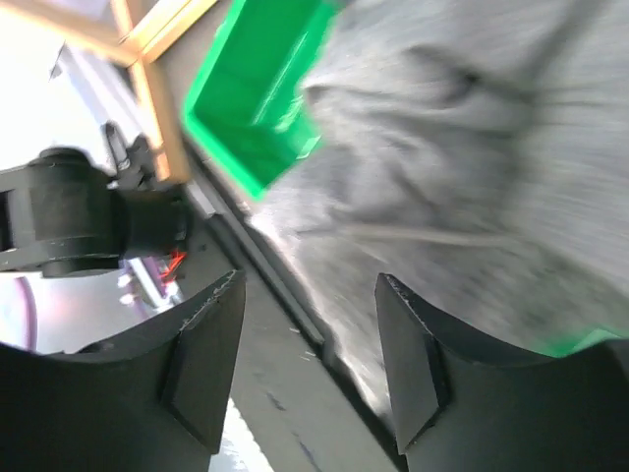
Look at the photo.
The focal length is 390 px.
Between the point at column 380, row 78 and the point at column 317, row 188, the greater distance from the camera belongs to the point at column 317, row 188.
Between the point at column 474, row 442 and the point at column 420, row 347, the greater distance from the camera belongs to the point at column 420, row 347.
Between the point at column 145, row 101 and the point at column 478, row 351, the greater distance from the camera belongs to the point at column 145, row 101.
Between the point at column 420, row 347 and the point at column 145, row 101, the distance is 381 mm.
A string stretched from the point at column 474, row 442 to the point at column 131, row 170 would measure 405 mm.
